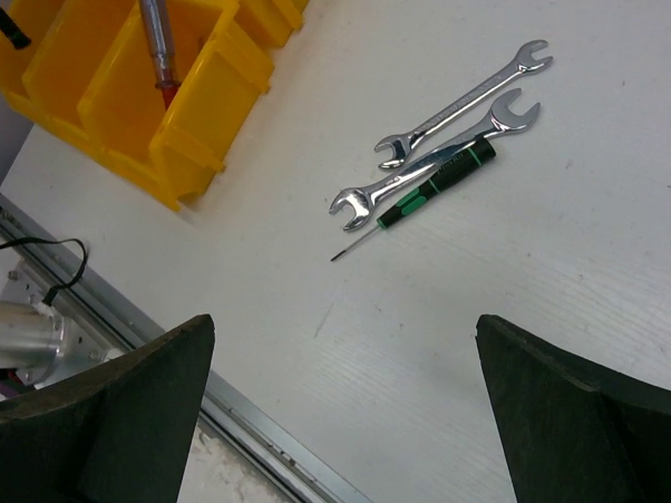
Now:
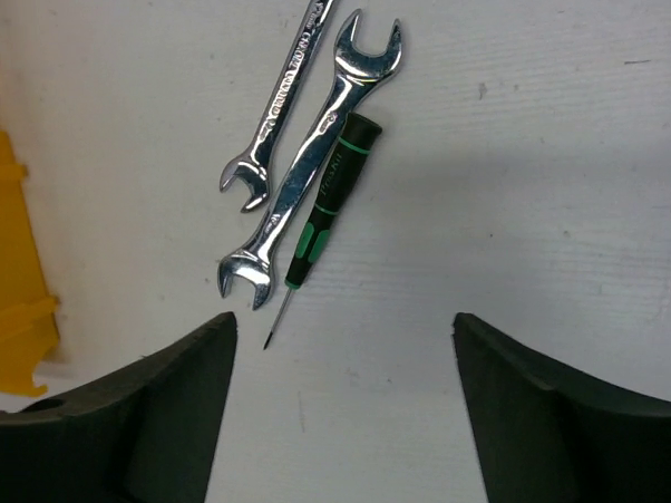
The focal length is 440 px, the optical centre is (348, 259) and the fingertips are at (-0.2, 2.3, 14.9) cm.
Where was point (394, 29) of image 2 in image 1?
[534, 107]
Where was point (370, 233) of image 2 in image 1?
[450, 218]
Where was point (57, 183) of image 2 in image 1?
[280, 104]
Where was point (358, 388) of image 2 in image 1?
[375, 321]
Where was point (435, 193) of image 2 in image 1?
[507, 211]
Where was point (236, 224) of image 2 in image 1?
[369, 173]
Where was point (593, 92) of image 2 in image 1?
[640, 195]
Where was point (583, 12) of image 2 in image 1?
[653, 147]
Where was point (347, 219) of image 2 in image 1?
[440, 202]
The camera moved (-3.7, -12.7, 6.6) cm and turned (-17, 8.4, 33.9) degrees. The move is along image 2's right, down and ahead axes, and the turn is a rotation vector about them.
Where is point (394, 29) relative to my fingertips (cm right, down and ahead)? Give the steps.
Match in image 1: (534, 107)
Lens distortion: small
Without the rotation = (534, 107) rotated by (17, -8.4, -33.9) degrees = (320, -123)
Parallax in y = -123 - 29 = -152 px
Pixels from centre = -123 - 259 = -382 px
Depth = (focal length · move down - pixels from centre · move ahead) / parallax = (440 · (-12.7) - (-382) · 6.6) / (-152) = (-5588 - (-2521.2)) / (-152) = -3066.8 / (-152) = 20.2 cm
Right of the camera = (x - centre x) · depth / focal length = (394 - 348) · 20.2 / 440 = 2.1 cm
Down from the camera = (y - centre y) · depth / focal length = (29 - 259) · 20.2 / 440 = -10.6 cm
From the fingertips = (right, down, depth) - fingertips = (2.1, -10.6, 20.2) - (-0.2, 2.3, 14.9) = (2.3, -12.9, 5.3) cm
Is that point where the fingertips would close? no
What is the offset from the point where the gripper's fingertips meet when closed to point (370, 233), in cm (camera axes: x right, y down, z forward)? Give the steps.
Match in image 1: (450, 218)
Lens distortion: small
Without the rotation = (450, 218) rotated by (17, -8.4, -33.9) degrees = (311, 52)
Parallax in y = 52 - 233 = -181 px
Pixels from centre = 52 - 259 = -207 px
Depth = (focal length · move down - pixels from centre · move ahead) / parallax = (440 · (-12.7) - (-207) · 6.6) / (-181) = (-5588 - (-1366.2)) / (-181) = -4221.8 / (-181) = 23.3 cm
Right of the camera = (x - centre x) · depth / focal length = (370 - 348) · 23.3 / 440 = 1.2 cm
Down from the camera = (y - centre y) · depth / focal length = (233 - 259) · 23.3 / 440 = -1.4 cm
From the fingertips = (right, down, depth) - fingertips = (1.2, -1.4, 23.3) - (-0.2, 2.3, 14.9) = (1.4, -3.7, 8.4) cm
Is that point where the fingertips would close? no
